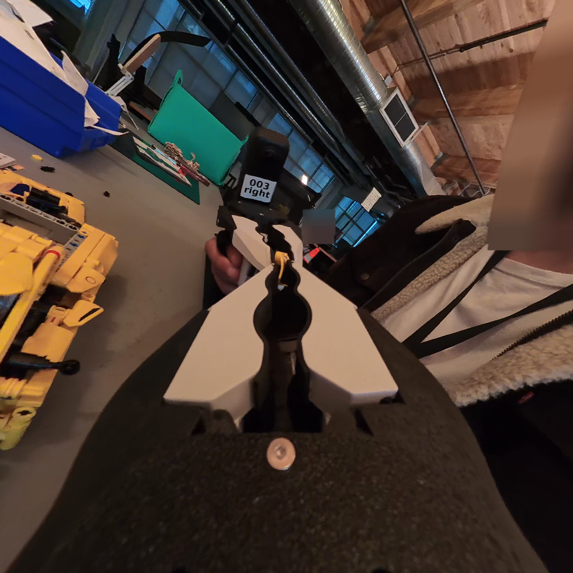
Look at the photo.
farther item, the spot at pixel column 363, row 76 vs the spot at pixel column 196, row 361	the spot at pixel column 363, row 76
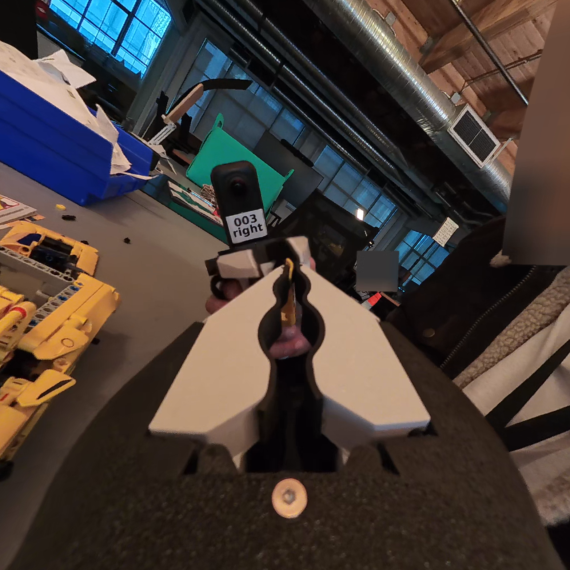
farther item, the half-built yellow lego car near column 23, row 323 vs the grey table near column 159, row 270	the grey table
